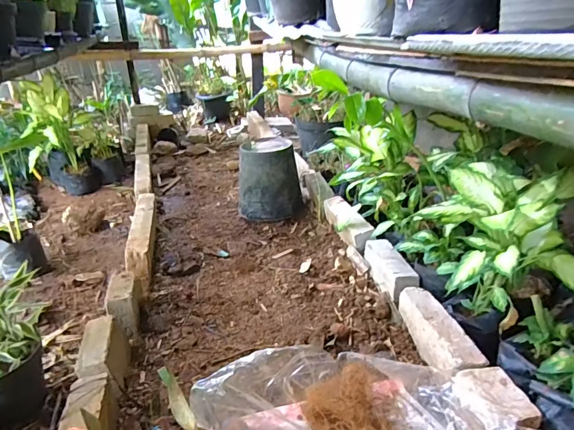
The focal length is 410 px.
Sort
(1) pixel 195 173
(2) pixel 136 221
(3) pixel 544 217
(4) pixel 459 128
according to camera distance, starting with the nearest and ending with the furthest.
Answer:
(3) pixel 544 217
(4) pixel 459 128
(2) pixel 136 221
(1) pixel 195 173

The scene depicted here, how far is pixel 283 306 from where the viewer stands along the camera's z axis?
1.37m

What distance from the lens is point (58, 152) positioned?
7.729ft

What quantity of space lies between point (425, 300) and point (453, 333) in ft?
0.45

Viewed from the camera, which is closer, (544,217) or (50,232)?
(544,217)

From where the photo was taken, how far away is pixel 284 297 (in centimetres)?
141.9

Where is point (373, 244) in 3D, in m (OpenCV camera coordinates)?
(0.297, 0.106, 1.451)

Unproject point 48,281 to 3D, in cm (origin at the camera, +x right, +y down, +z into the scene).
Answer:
(-91.4, 25.7, 151.4)

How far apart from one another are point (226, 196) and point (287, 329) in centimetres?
113.9

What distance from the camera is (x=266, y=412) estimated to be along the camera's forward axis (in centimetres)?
82.2

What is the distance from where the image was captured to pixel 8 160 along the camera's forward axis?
232.8 centimetres

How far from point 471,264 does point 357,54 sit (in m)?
0.69

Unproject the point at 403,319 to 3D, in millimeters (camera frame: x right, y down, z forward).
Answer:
(339, 310, 1224)

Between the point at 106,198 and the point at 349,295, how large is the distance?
64.31 inches

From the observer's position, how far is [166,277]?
149.1cm

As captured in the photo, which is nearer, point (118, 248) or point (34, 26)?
point (34, 26)

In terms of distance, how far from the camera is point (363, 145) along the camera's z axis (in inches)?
58.59

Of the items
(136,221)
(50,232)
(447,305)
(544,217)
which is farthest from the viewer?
(50,232)

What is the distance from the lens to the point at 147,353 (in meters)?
1.13

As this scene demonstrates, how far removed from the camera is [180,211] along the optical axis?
2064 millimetres

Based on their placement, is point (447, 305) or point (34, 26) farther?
point (34, 26)

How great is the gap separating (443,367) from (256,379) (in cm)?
46.3

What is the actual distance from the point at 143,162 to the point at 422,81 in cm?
182.1
